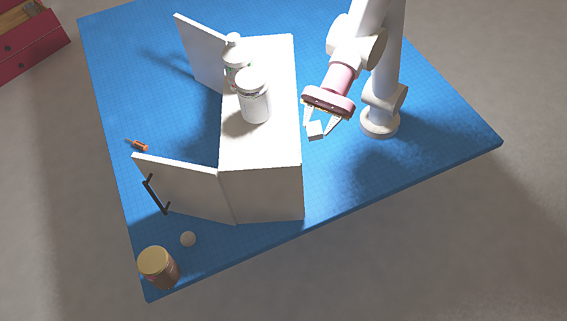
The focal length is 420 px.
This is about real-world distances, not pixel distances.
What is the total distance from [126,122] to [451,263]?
1.305m

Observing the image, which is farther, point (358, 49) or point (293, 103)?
point (293, 103)

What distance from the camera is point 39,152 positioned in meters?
2.080

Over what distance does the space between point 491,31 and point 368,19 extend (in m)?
1.904

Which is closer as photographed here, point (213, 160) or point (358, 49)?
point (358, 49)

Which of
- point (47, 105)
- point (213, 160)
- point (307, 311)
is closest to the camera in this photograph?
point (213, 160)

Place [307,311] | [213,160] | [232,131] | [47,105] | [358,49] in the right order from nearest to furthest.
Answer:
[358,49] → [232,131] → [213,160] → [307,311] → [47,105]

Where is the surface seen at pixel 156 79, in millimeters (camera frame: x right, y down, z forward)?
(-438, -281, 1434)

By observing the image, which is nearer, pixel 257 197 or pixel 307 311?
pixel 257 197

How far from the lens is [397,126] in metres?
1.207

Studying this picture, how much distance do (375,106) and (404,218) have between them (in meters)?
0.761

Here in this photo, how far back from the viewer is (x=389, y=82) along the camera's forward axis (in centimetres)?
103.4

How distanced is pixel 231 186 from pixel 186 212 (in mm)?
235

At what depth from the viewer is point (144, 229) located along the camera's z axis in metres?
1.117

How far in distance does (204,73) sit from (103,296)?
991 mm

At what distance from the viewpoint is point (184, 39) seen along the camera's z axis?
125.7 cm

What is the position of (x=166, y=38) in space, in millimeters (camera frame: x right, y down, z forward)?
(-436, -456, 1552)

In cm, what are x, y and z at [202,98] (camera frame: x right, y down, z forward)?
(-26.8, -20.4, 136.8)

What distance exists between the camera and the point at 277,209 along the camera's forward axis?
3.428 ft

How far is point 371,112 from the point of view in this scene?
118.9 centimetres

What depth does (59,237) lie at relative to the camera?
5.936ft

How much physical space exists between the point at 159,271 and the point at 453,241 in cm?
121.6

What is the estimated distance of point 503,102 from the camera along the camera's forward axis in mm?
2044
